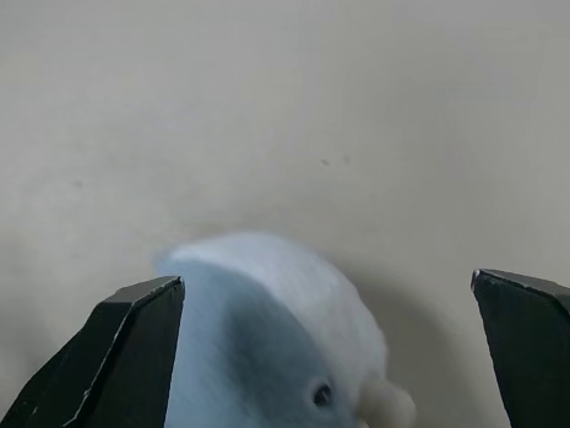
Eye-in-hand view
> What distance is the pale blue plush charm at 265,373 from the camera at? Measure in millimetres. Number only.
117
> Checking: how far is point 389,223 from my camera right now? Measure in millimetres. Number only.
185
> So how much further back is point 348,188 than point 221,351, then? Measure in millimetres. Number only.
83
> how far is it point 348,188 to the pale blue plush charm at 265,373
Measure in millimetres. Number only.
99
